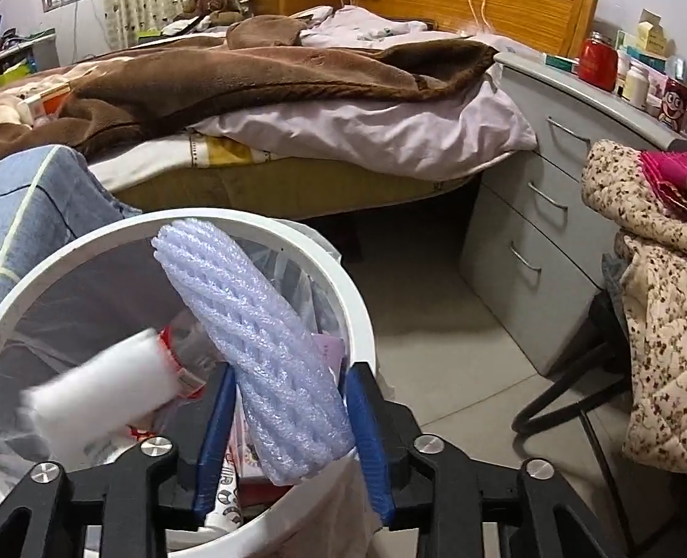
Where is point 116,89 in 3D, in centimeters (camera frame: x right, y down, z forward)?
(-42.5, -37.4, 57.5)

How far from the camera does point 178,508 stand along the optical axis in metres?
0.059

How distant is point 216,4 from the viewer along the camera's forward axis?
1886 millimetres

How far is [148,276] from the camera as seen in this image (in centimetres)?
25.6

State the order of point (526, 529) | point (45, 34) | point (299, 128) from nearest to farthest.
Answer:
point (526, 529) → point (299, 128) → point (45, 34)

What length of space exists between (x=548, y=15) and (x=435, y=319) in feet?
2.966

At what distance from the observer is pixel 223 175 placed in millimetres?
614

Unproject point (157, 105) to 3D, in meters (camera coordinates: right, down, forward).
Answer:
(-0.335, -0.329, 0.596)

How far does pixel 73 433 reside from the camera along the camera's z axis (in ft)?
0.558

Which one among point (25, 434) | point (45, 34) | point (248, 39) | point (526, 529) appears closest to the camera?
point (526, 529)

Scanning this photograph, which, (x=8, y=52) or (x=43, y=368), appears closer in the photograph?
(x=43, y=368)

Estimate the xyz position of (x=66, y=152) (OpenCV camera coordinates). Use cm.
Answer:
(-37.4, -17.9, 40.1)

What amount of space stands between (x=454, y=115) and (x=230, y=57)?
1.422 feet

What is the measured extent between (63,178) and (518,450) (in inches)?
34.38

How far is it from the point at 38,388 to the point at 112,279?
0.099 m

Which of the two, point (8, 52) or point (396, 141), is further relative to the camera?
point (8, 52)

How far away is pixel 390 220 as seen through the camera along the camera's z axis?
1128 mm

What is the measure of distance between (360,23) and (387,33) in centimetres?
21.4

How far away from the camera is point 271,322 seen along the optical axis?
0.109 metres

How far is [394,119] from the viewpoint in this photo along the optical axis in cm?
64.1

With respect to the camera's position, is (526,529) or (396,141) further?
(396,141)

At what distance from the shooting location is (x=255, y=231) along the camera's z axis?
9.57 inches

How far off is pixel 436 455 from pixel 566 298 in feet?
2.318
